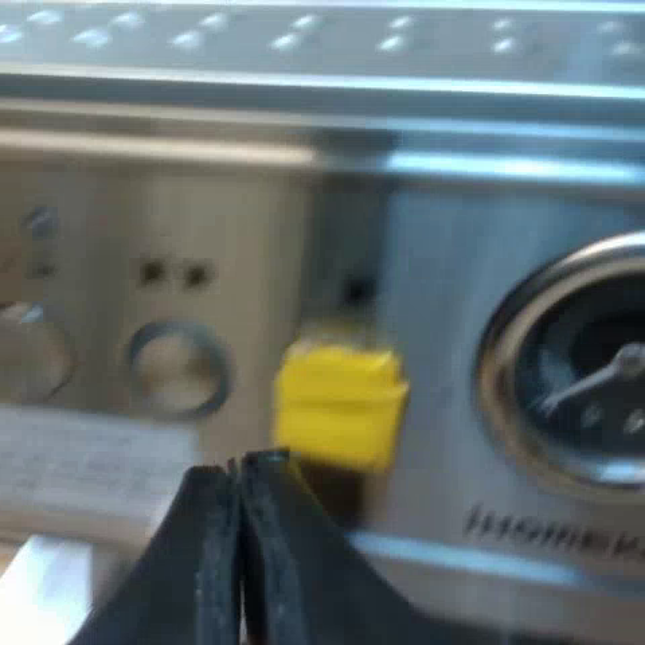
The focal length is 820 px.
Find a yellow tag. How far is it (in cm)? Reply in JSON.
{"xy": [339, 403], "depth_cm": 14.3}
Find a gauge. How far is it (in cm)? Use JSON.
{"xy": [578, 376], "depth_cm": 13.4}
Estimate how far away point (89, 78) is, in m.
0.13
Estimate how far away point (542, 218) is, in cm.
12.2
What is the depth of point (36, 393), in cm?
16.0
